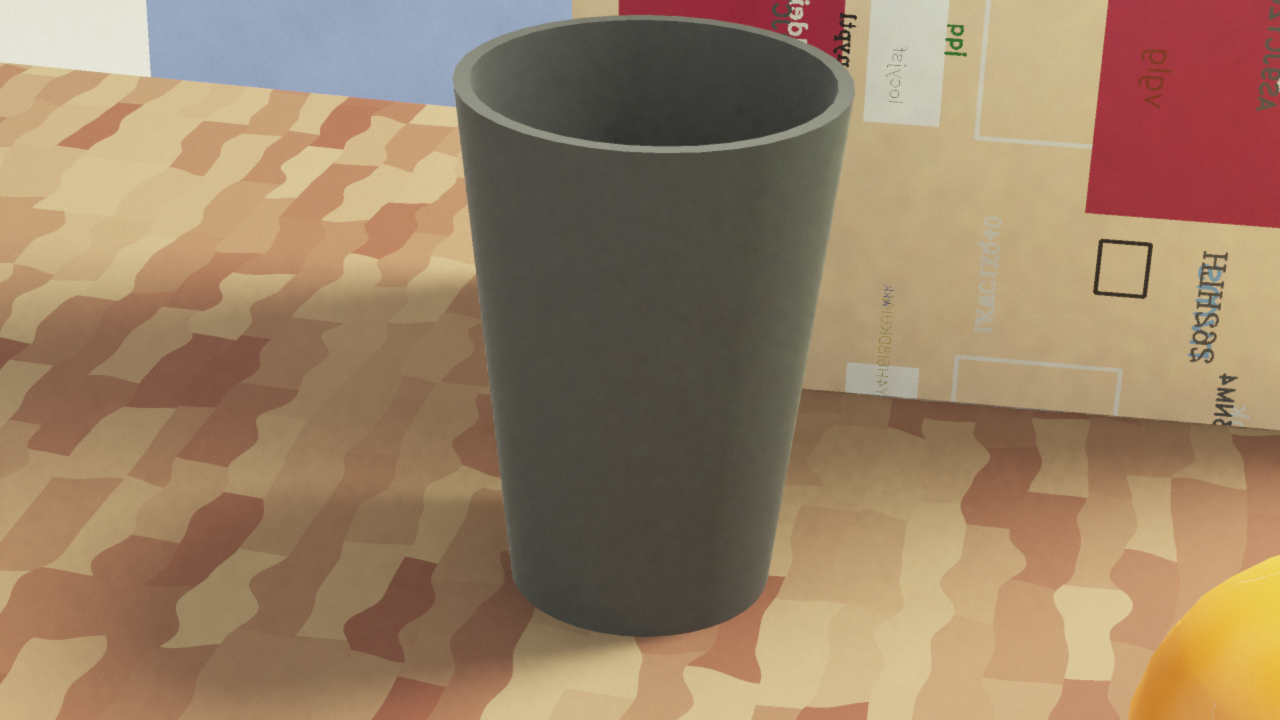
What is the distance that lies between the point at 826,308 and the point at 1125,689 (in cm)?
13.1

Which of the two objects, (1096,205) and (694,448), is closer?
(694,448)

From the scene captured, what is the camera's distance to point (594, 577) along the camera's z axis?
484 mm

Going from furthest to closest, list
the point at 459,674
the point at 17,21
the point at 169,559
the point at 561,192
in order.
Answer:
the point at 17,21 → the point at 169,559 → the point at 459,674 → the point at 561,192

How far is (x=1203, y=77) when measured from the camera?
0.540 metres

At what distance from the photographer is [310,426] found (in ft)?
1.851

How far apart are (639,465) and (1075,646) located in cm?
9.3

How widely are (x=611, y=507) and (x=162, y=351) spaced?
16.4 centimetres

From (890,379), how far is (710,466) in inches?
4.66

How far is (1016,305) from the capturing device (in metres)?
0.569

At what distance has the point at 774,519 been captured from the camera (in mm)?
497

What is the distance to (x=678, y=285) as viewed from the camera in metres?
0.449

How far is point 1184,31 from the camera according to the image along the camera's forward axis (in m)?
0.536

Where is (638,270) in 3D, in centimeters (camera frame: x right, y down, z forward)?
(0.0, -1.6, 44.7)

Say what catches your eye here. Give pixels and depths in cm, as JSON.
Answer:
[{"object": "cup", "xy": [647, 300], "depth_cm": 45.0}]

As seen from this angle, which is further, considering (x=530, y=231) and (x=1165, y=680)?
(x=530, y=231)

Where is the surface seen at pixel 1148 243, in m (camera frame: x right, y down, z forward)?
(0.111, -0.025, 0.558)

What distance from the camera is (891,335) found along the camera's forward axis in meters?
0.576
